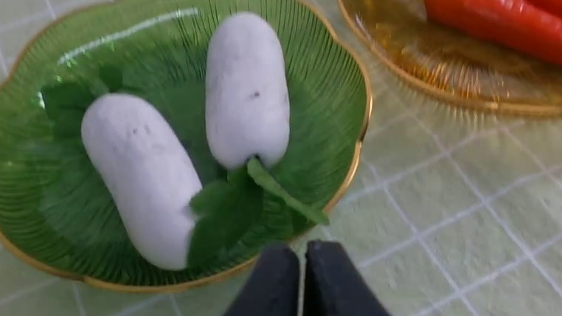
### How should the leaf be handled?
Gently, with a light pinch.

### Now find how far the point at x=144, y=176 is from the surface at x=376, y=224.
14.0 centimetres

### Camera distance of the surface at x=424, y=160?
42.8 centimetres

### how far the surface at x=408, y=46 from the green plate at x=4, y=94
28.4 centimetres

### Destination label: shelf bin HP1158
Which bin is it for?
Bin HP1158

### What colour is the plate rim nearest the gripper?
The rim is gold.

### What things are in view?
Two plates, two pale rounded oblong items with green leaves, and something red on a checked surface.

